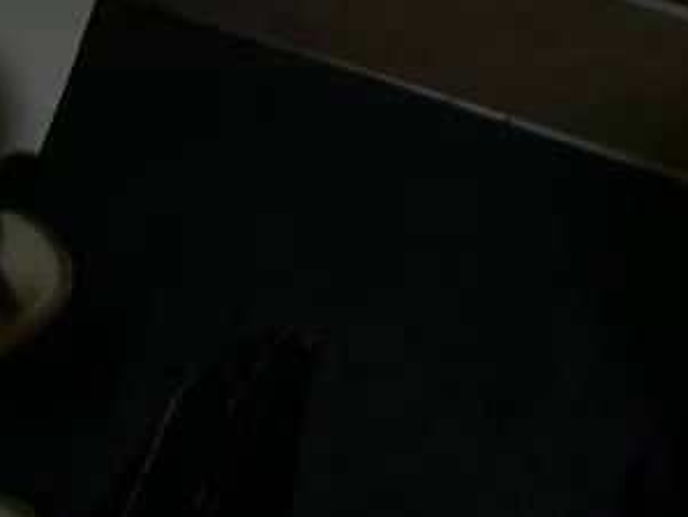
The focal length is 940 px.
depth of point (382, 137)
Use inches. Approx. 27in
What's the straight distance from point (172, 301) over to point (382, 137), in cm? Approx. 19cm
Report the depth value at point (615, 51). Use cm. Approx. 49cm
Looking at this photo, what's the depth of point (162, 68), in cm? Approx. 71cm
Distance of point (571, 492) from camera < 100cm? Yes
